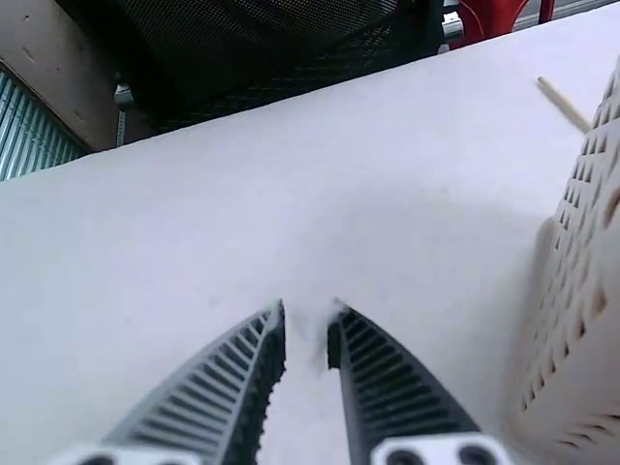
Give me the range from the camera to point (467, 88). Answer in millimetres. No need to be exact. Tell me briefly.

The camera is separated from point (467, 88) by 354 mm.

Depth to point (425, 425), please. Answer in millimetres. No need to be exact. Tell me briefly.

The distance between the lens and point (425, 425) is 86 mm.

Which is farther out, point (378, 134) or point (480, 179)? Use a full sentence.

Of point (378, 134) and point (480, 179), the one farther from the camera is point (378, 134).

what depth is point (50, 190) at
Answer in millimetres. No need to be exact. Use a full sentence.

From where the picture was taken, point (50, 190) is about 380 mm away.

